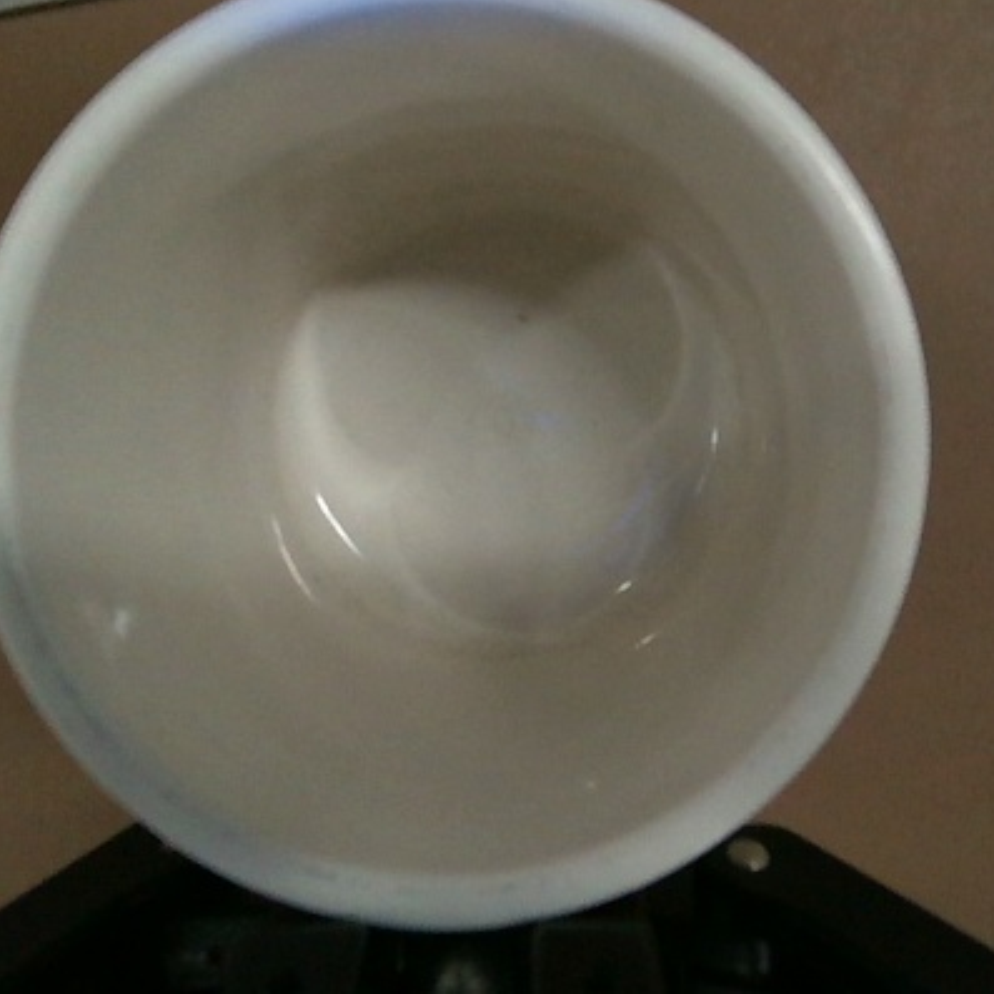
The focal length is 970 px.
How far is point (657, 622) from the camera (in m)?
0.163
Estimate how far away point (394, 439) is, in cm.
16.9
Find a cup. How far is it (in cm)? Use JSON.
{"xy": [444, 399], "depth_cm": 17.0}
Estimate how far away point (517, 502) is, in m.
0.170
